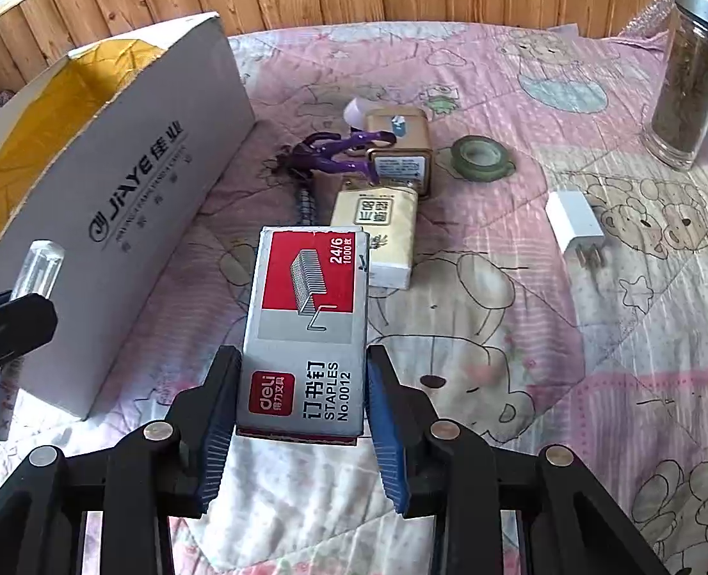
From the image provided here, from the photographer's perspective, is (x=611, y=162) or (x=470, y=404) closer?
(x=470, y=404)

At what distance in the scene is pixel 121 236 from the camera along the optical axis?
0.209m

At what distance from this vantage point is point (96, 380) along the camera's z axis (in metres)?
0.207

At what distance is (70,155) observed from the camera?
0.155 meters

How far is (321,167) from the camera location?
0.905ft

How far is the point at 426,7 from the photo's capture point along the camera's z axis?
45.3 cm

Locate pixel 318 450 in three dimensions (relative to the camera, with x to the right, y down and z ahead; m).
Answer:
(-0.016, 0.084, 0.189)

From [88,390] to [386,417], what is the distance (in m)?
0.207

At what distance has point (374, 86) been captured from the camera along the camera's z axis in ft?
1.218

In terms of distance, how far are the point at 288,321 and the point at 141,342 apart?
16.4cm

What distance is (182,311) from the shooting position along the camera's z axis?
24.0 cm

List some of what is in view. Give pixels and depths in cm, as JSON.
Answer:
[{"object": "staples", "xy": [304, 327], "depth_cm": 11.8}]

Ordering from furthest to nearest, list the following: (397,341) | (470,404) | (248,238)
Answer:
1. (248,238)
2. (397,341)
3. (470,404)

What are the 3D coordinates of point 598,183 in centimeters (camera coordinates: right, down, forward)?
(20.5, -7.9, 27.2)

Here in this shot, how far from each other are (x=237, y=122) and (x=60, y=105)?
228 millimetres

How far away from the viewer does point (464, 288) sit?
0.235 meters

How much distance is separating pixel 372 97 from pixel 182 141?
0.199 metres

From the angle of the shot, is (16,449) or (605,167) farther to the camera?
(605,167)
